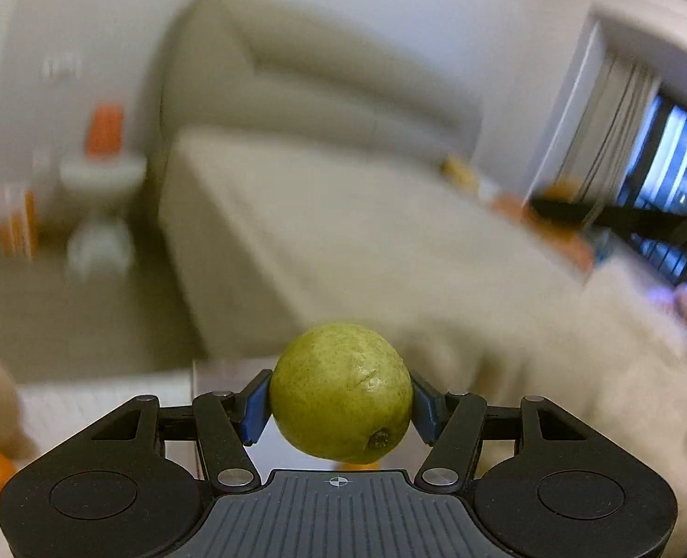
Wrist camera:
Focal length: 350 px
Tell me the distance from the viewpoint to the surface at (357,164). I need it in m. 1.45 metres.
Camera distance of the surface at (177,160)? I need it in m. 1.06 metres.
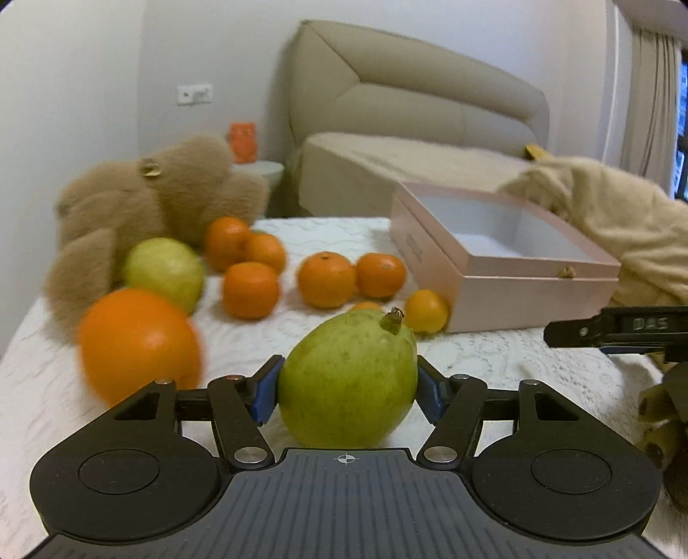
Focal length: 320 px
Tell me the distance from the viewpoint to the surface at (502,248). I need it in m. 0.41 metres.
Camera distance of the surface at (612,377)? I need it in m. 0.20 metres.
